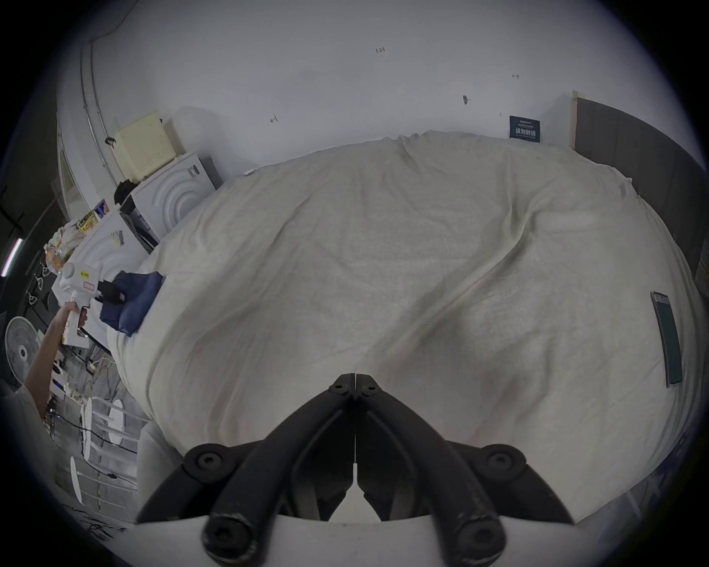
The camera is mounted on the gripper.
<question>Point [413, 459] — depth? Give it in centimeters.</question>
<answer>The depth is 4.4cm.</answer>
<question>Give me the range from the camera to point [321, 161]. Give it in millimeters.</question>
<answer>Estimated at 707mm.</answer>
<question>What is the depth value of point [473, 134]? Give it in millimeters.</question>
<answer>It's about 648mm away.</answer>
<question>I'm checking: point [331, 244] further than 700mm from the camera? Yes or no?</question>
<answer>no</answer>
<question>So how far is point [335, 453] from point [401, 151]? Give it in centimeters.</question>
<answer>They're about 71.7cm apart.</answer>
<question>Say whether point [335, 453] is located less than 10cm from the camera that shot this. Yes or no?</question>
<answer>yes</answer>
